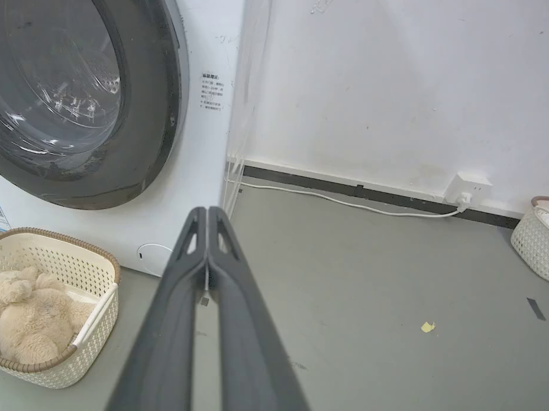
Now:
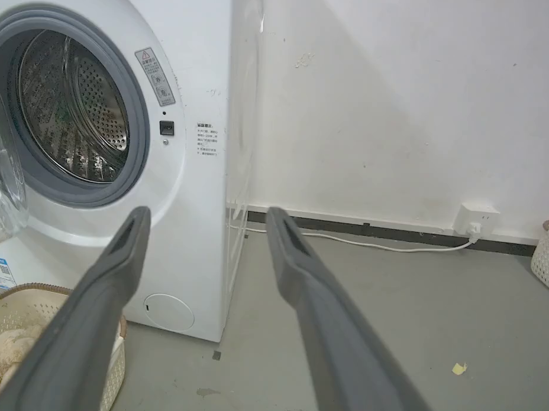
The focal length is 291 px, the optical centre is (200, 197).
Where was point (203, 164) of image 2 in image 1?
[206, 118]
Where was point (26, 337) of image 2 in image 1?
[22, 279]
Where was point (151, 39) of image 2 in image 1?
out of view
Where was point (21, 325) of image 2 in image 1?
[16, 267]
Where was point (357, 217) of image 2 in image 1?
[351, 178]
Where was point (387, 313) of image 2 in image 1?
[368, 272]
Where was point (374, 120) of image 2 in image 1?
[385, 79]
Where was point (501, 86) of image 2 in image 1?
[521, 55]
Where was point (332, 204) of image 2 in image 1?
[329, 163]
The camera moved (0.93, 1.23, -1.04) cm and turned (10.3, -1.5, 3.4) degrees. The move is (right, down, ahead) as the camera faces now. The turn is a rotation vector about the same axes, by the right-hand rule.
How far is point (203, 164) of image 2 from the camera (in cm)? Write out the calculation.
Match in image 1: (206, 118)
Lens distortion: small
Corrected for the turn = (206, 118) rotated by (-10.3, 1.5, -3.4) degrees = (210, 172)
Disparity in y = 172 - 164 = 8 px, too small to triangulate
Depth by eye ≈ 42.8 cm
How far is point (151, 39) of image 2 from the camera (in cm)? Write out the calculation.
Match in image 1: out of view, so can't triangulate
Depth by eye ≈ 38.6 cm
